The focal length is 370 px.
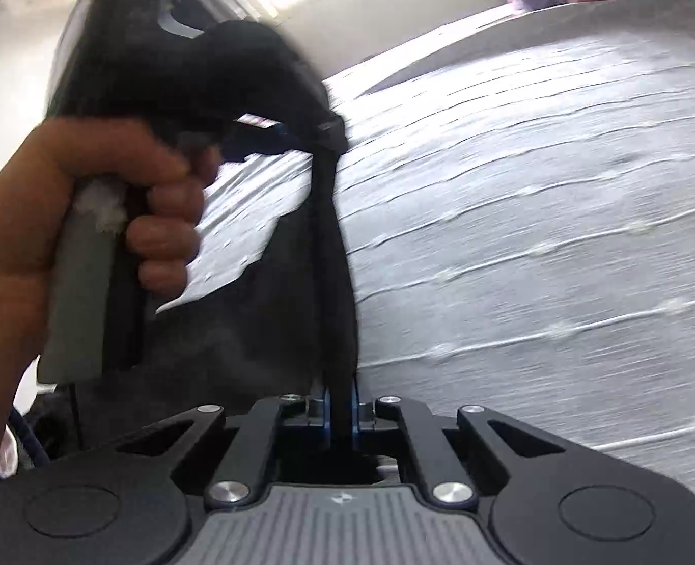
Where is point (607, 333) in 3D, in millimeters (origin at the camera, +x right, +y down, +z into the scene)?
(147, 28, 178)

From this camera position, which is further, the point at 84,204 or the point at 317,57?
the point at 317,57

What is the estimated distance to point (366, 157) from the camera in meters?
0.548

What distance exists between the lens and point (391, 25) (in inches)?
76.60

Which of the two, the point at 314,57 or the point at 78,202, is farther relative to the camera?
the point at 314,57

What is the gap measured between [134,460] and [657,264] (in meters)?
0.273

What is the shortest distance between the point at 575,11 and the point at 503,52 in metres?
0.191

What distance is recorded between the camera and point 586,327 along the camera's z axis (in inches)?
7.47

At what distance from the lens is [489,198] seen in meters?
0.324

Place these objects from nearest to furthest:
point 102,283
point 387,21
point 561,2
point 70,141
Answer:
point 70,141, point 102,283, point 561,2, point 387,21

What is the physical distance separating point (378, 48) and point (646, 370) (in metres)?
2.428

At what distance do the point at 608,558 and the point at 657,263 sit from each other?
0.226 metres

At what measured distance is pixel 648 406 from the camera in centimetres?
13.7

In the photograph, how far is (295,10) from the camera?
1.964 m

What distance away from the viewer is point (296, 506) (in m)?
0.054

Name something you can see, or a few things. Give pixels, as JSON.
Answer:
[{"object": "pants", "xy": [335, 250]}]

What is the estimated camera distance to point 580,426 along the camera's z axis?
15.5 cm

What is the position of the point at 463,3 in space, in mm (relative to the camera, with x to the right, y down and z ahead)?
(695, -1675, 1758)
